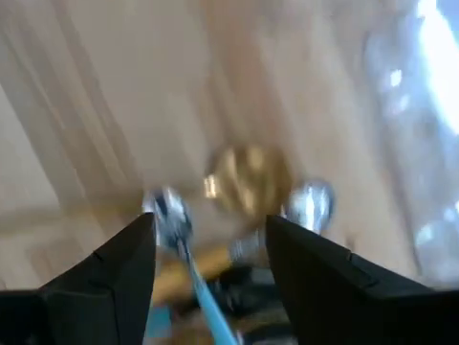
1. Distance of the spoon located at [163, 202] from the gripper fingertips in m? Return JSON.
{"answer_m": 0.100}
